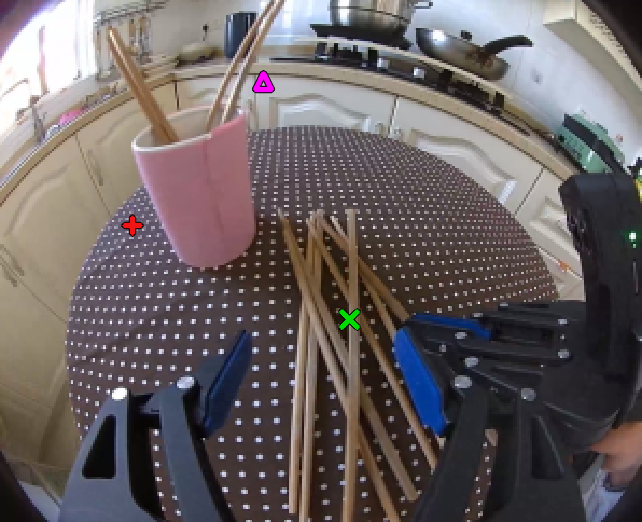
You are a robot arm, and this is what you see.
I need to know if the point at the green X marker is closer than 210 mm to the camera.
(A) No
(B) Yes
B
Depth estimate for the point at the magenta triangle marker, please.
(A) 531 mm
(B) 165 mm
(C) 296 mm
A
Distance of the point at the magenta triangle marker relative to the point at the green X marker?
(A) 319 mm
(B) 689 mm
B
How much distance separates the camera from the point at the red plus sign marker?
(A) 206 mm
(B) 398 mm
A
